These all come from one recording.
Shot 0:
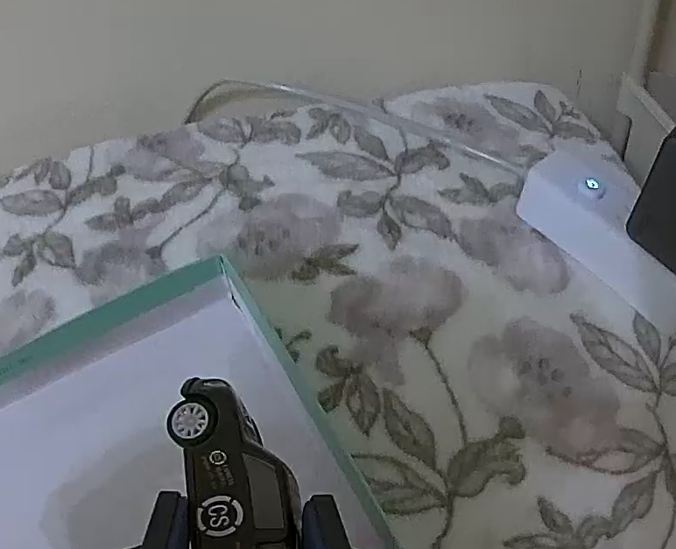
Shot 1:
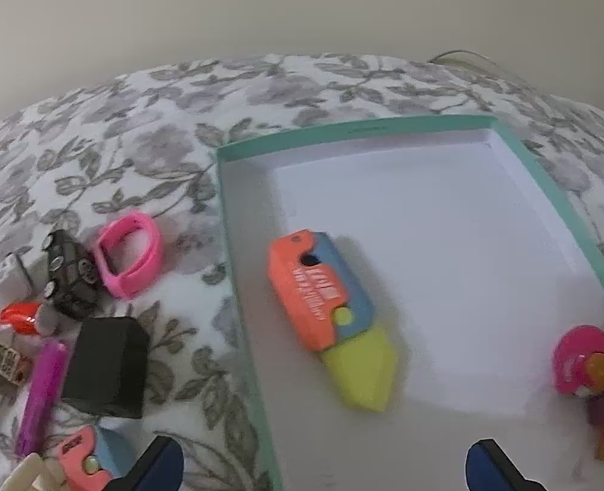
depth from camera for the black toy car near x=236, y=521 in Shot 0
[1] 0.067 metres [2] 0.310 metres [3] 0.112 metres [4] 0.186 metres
[3]
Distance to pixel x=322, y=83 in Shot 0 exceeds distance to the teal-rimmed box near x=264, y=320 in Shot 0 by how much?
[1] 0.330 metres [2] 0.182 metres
[2]
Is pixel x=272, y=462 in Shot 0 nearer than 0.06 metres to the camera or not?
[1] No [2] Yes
[1]
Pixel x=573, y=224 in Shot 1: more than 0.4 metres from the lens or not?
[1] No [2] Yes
[1]
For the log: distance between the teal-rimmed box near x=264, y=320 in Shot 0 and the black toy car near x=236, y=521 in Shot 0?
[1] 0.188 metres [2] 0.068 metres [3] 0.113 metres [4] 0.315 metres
[3]
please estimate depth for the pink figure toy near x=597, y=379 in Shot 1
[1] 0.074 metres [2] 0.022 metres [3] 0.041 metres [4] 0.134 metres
[4]
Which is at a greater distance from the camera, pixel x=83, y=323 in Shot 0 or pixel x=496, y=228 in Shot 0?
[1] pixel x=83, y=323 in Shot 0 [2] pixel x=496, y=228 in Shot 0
[2]
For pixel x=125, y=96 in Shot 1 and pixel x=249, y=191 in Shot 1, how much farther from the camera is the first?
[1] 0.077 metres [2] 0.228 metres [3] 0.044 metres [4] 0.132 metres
[4]
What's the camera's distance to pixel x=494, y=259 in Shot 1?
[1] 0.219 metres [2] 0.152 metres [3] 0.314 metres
[1]
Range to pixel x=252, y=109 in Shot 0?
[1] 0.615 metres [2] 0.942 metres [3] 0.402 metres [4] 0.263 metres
[3]
